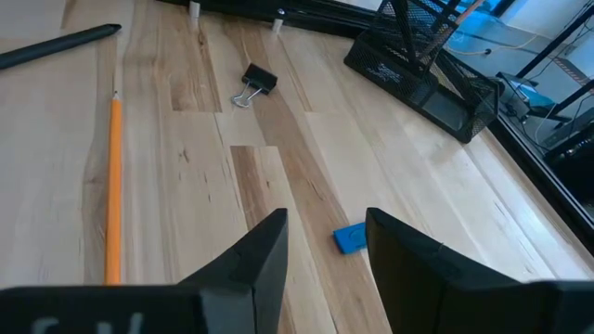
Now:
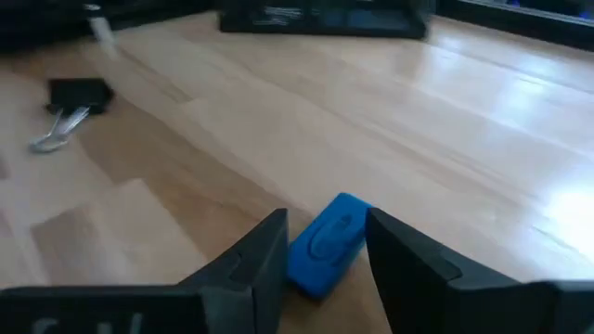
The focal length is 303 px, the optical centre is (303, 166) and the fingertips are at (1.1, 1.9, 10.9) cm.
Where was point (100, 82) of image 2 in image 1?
[275, 79]
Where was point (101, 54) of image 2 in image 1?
[271, 42]
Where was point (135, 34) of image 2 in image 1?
[292, 34]
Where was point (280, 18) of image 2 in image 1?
[385, 75]
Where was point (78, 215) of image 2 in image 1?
[249, 151]
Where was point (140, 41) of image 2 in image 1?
[295, 44]
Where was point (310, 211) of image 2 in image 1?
[348, 217]
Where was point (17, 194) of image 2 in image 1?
[225, 125]
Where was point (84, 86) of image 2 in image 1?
[264, 74]
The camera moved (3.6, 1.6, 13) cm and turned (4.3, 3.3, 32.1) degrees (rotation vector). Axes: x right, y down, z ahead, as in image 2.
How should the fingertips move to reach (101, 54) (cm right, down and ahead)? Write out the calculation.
In image 1: (271, 42)
Lens distortion: small
With the camera's turn undone = (271, 42) rotated by (-4.3, -3.3, -32.1) degrees = (201, 105)
Disparity in x = 201 − 101 = 100 px
Pixels from centre = 201 − 303 = -102 px
Depth = (focal length × move right − pixels from centre × move ahead) / disparity = (303 × 3.6 − (-102) × 13) / 100 = (1090.8 − (-1326)) / 100 = 2416.8 / 100 = 24.2 cm
Right of the camera ≈ -16.4 cm
Down from the camera ≈ -9.1 cm
Offset = (right, down, depth) − fingertips = (-16.4, -9.1, 24.2) − (1.1, 1.9, 10.9) = (-17.5, -11.0, 13.3) cm
Between the fingers? no
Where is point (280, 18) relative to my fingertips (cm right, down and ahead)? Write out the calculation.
In image 1: (385, 75)
Lens distortion: small
With the camera's turn undone = (385, 75) rotated by (-4.3, -3.3, -32.1) degrees = (313, 75)
Disparity in y = 75 − 18 = 57 px
Pixels from centre = 75 − 166 = -91 px
Depth = (focal length × move down − pixels from centre × move ahead) / disparity = (303 × 1.6 − (-91) × 13) / 57 = (484.8 − (-1183)) / 57 = 1667.8 / 57 = 29.3 cm
Right of the camera ≈ -2.2 cm
Down from the camera ≈ -14.5 cm
Offset = (right, down, depth) − fingertips = (-2.2, -14.5, 29.3) − (1.1, 1.9, 10.9) = (-3.3, -16.4, 18.4) cm
Between the fingers? no
